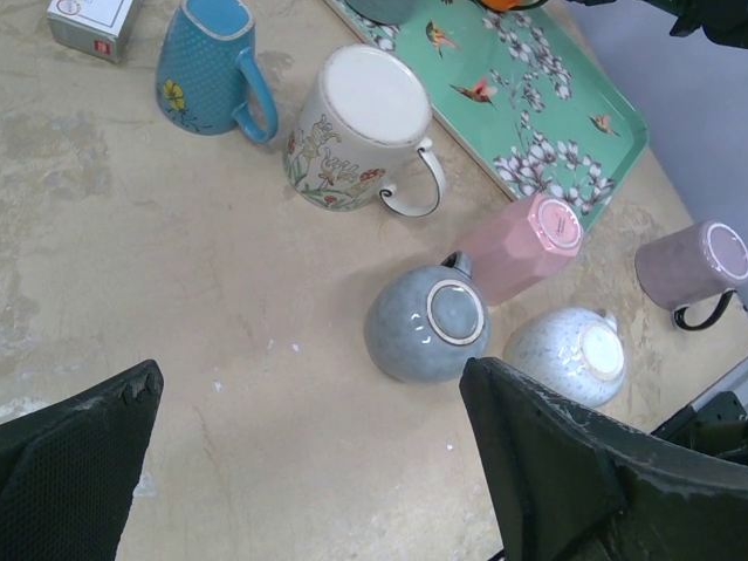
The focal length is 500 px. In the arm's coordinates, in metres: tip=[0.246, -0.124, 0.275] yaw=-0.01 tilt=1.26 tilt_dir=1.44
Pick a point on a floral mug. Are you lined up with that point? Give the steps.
Floral mug: pixel (361, 128)
Where the gripper would land if lowered straight down: (209, 449)
Offset right in the picture ~ 0.074 m
Offset up in the picture ~ 0.230 m
Picture right, in the arm's axes = (cos(yaw), sin(yaw)) = (cos(-0.01), sin(-0.01)) = (1.000, -0.010)
Picture up, in the arm's axes = (-sin(yaw), cos(yaw)) = (0.010, 1.000)
Move = offset right * picture right + offset up * picture up = 0.074 * (1.000, -0.010) + 0.230 * (0.010, 1.000) = (0.076, 0.229) m
Target = tip + move = (0.246, -0.124) + (0.076, 0.229) = (0.322, 0.105) m
Distance to move = sqrt(0.076**2 + 0.229**2) = 0.241 m
Lined up (within 0.02 m)? 0.241 >= 0.02, so no
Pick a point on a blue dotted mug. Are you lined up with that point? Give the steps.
Blue dotted mug: pixel (208, 74)
Where the gripper would land if lowered straight down: (209, 449)
Offset right in the picture ~ -0.043 m
Offset up in the picture ~ 0.275 m
Picture right, in the arm's axes = (cos(yaw), sin(yaw)) = (cos(-0.01), sin(-0.01)) = (1.000, -0.010)
Picture up, in the arm's axes = (-sin(yaw), cos(yaw)) = (0.010, 1.000)
Move = offset right * picture right + offset up * picture up = -0.043 * (1.000, -0.010) + 0.275 * (0.010, 1.000) = (-0.040, 0.275) m
Target = tip + move = (0.246, -0.124) + (-0.040, 0.275) = (0.206, 0.151) m
Distance to move = sqrt((-0.040)**2 + 0.275**2) = 0.278 m
Lined up (within 0.02 m)? 0.278 >= 0.02, so no
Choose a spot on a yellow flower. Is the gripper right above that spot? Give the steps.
Yellow flower: pixel (171, 89)
Where the gripper would land if lowered straight down: (209, 449)
Offset right in the picture ~ -0.070 m
Offset up in the picture ~ 0.279 m
Picture right, in the arm's axes = (cos(yaw), sin(yaw)) = (cos(-0.01), sin(-0.01)) = (1.000, -0.010)
Picture up, in the arm's axes = (-sin(yaw), cos(yaw)) = (0.010, 1.000)
Move = offset right * picture right + offset up * picture up = -0.070 * (1.000, -0.010) + 0.279 * (0.010, 1.000) = (-0.067, 0.280) m
Target = tip + move = (0.246, -0.124) + (-0.067, 0.280) = (0.179, 0.156) m
Distance to move = sqrt((-0.067)**2 + 0.280**2) = 0.288 m
Lined up (within 0.02 m)? 0.288 >= 0.02, so no
